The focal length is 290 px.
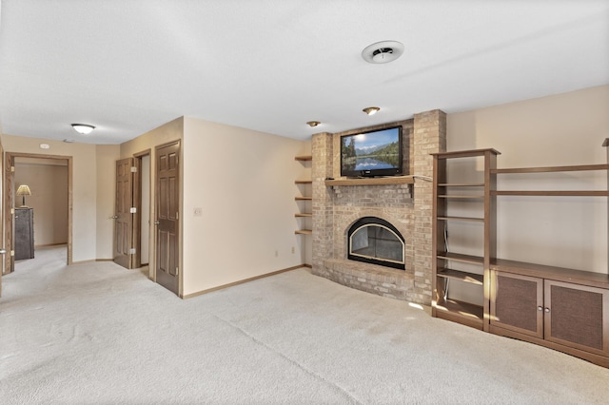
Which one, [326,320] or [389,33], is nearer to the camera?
[389,33]

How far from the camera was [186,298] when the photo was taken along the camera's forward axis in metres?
3.75

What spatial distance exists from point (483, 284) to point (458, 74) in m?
2.04

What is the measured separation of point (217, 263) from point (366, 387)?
2.73 metres

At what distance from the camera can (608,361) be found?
230 cm

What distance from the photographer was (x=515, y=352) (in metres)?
2.51

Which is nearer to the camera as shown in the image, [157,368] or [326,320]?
[157,368]

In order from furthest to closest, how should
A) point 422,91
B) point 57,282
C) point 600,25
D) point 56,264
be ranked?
point 56,264 → point 57,282 → point 422,91 → point 600,25

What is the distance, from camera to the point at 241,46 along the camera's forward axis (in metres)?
1.98

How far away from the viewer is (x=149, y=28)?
176 centimetres

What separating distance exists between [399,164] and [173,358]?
3.35 metres

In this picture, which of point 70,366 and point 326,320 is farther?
point 326,320

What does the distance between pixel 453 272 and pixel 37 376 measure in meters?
3.92

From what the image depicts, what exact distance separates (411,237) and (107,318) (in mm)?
3790

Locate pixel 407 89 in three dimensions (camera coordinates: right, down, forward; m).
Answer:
(1.01, -1.10, 2.83)

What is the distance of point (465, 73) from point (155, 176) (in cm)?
424

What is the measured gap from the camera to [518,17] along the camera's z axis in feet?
5.58

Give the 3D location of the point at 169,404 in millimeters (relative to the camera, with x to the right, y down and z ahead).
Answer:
(-872, 1310, 1871)

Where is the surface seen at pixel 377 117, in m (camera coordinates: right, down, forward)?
(0.96, -1.12, 3.81)

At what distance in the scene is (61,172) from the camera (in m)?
7.47

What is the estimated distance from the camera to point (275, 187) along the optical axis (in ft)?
16.1

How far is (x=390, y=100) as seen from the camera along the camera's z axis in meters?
3.13

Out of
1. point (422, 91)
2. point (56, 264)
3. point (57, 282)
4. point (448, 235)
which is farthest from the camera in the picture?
point (56, 264)
